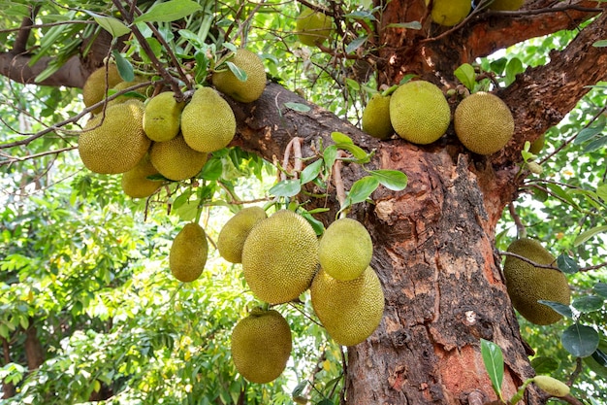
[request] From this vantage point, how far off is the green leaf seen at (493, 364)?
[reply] About 2.13 m.
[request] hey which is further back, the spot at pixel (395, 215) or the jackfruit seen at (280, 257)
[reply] The spot at pixel (395, 215).
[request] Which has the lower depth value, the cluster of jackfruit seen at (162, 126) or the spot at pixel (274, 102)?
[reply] The cluster of jackfruit seen at (162, 126).
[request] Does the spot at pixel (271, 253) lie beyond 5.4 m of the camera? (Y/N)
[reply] N.
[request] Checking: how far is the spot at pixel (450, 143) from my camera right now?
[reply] About 2.94 m.
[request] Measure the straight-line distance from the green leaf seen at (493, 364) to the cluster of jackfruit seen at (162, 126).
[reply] About 1.48 m.
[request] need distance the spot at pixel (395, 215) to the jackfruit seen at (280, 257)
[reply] About 0.55 m.
